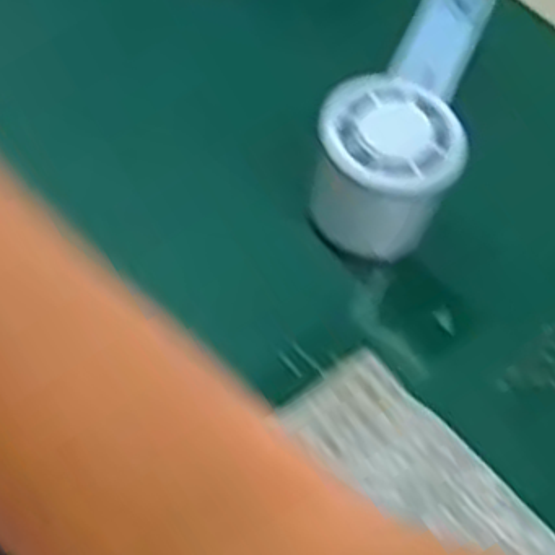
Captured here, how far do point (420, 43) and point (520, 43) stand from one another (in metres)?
0.089

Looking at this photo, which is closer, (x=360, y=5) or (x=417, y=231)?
(x=417, y=231)

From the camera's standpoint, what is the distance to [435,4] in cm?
54.1

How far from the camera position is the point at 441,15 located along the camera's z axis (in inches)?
21.24

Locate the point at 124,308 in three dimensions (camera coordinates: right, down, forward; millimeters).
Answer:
(-31, 6, 227)

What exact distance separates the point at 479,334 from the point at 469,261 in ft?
0.125

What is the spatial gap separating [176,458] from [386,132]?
0.890 ft

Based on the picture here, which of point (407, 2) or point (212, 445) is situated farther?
point (407, 2)

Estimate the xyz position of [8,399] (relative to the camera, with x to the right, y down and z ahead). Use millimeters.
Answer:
(-55, 25, 226)

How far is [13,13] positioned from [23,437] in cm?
39.3

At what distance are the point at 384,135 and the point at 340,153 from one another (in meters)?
0.020

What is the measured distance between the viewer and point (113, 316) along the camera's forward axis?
0.227m

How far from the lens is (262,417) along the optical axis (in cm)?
22.0

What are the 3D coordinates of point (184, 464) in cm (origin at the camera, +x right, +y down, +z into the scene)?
(-1.8, 3.5, 21.2)

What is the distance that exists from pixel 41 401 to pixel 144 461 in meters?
0.027

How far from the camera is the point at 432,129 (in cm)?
46.4

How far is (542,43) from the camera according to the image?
23.58 inches

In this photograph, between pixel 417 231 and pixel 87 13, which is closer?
pixel 417 231

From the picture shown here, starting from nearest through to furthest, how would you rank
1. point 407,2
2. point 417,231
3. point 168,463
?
point 168,463 < point 417,231 < point 407,2

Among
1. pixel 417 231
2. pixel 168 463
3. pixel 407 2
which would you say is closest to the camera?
pixel 168 463

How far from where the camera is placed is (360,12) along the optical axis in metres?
0.558

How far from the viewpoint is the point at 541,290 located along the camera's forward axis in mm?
500

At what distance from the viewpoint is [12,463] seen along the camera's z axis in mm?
224
